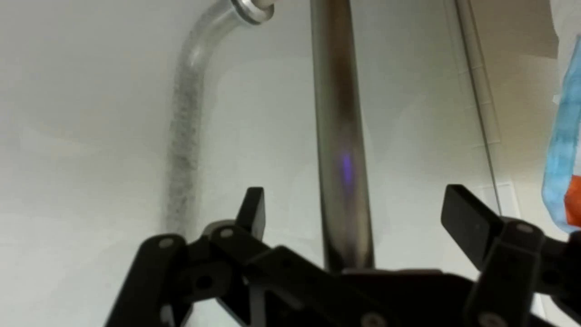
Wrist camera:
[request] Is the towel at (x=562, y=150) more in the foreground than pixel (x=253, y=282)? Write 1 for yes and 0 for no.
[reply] 0
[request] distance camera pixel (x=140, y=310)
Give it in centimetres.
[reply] 8.0 cm
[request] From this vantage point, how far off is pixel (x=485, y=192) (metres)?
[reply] 0.814 m
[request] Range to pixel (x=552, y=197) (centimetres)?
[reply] 34.6 cm
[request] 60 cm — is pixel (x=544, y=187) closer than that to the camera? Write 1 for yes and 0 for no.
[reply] 1
